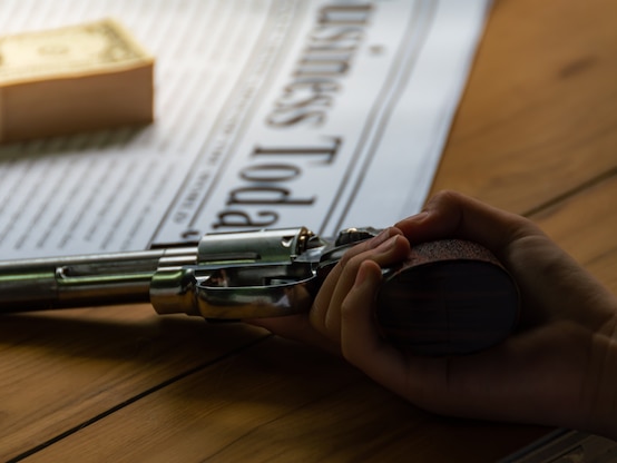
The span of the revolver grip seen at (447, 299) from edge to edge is 40 millimetres.
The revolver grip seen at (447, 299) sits 581 millimetres from the camera.
